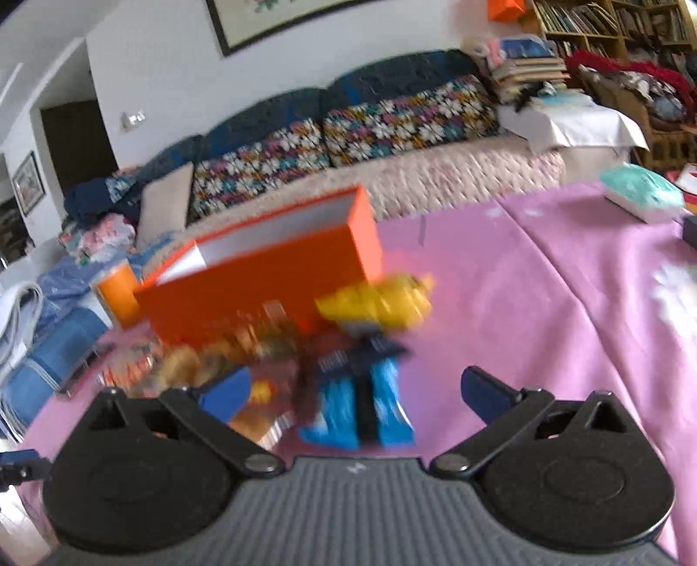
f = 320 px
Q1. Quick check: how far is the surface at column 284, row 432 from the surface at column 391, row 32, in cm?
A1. 192.8 centimeters

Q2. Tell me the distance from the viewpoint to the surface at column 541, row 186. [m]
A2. 0.813 meters

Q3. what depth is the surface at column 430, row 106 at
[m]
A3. 1.231 meters

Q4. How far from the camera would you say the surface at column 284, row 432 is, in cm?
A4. 20.6 centimeters

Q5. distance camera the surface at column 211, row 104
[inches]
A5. 64.6 inches

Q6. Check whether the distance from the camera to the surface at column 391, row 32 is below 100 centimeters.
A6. no

